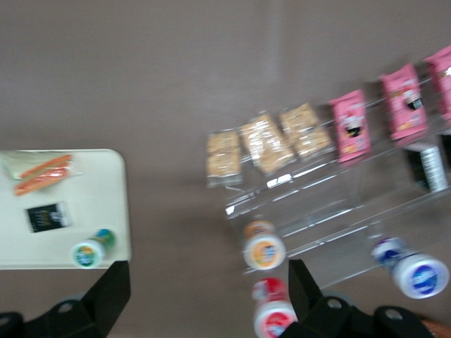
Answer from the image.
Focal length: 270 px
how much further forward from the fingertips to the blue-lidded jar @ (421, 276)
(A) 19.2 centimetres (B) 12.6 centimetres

A

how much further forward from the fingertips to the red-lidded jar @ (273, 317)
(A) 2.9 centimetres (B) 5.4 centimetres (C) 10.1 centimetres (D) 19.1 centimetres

D

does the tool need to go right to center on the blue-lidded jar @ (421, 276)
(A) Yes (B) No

A

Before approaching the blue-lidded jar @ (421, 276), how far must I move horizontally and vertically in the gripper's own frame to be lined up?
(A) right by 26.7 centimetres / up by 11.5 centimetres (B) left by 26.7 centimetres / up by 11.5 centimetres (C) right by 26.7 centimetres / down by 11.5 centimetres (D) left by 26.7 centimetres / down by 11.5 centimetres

C

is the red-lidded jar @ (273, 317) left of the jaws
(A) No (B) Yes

A

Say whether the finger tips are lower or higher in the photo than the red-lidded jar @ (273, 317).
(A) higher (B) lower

A

